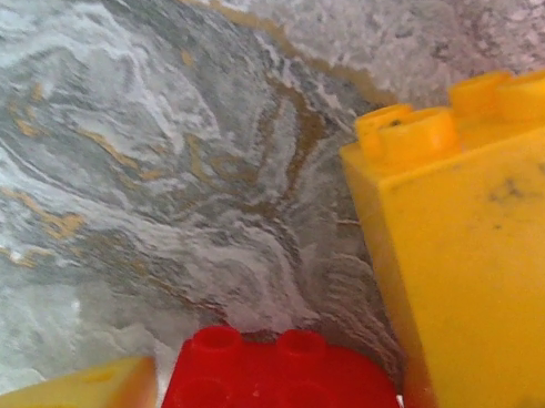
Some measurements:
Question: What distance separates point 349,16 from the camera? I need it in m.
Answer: 0.075 metres

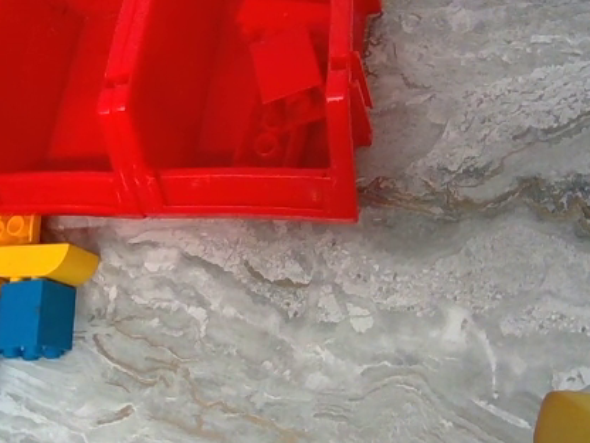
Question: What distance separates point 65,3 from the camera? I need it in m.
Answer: 0.390 metres

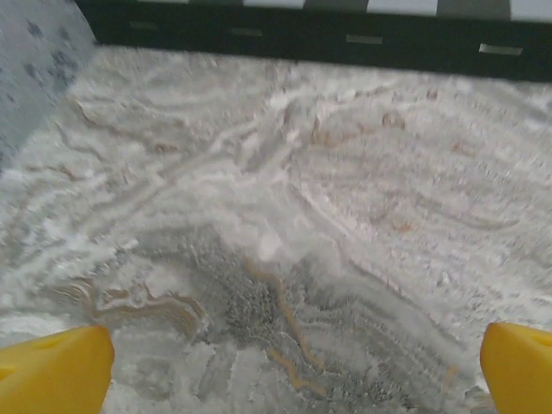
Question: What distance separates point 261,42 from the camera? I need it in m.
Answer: 0.256 metres

